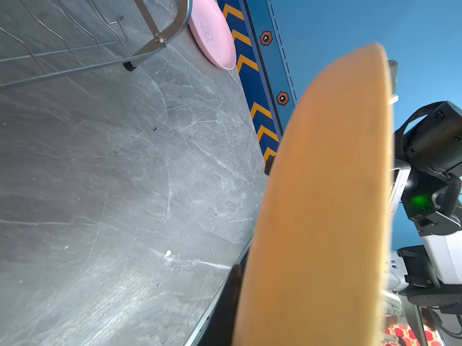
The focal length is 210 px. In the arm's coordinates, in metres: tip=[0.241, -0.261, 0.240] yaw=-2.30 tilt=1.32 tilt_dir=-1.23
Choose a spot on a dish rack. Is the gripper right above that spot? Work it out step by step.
Dish rack: pixel (95, 34)
Where the gripper would land: (29, 287)
Gap right in the image ~ -0.056 m, ignoring height (the point only appears right of the landing spot because of the viewpoint)
Gap up in the image ~ 0.281 m
Image right, in the arm's axes = (cos(yaw), sin(yaw)) = (cos(-2.30), sin(-2.30)) = (-0.666, -0.746)
Image up, in the arm's axes = (-sin(yaw), cos(yaw)) = (0.746, -0.666)
Move = gap right * image right + gap up * image up = -0.056 * (-0.666, -0.746) + 0.281 * (0.746, -0.666) = (0.247, -0.145) m
New position = tip + move = (0.241, -0.261) + (0.247, -0.145) = (0.488, -0.406) m
Distance to move = sqrt(0.247**2 + (-0.145)**2) = 0.286 m
Lined up (within 0.02 m)? 0.286 >= 0.02, so no
